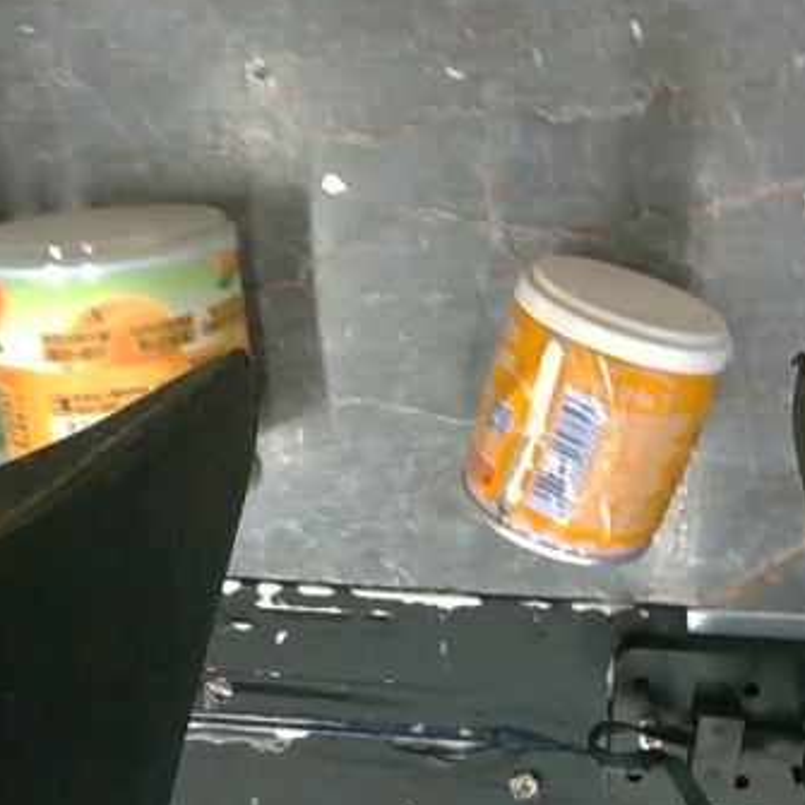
Would swinging the camera right bring the pale lid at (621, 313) closer to the middle of the image?
yes
Is the pixel column number of the pale lid higher than that of the image's centre column?
yes
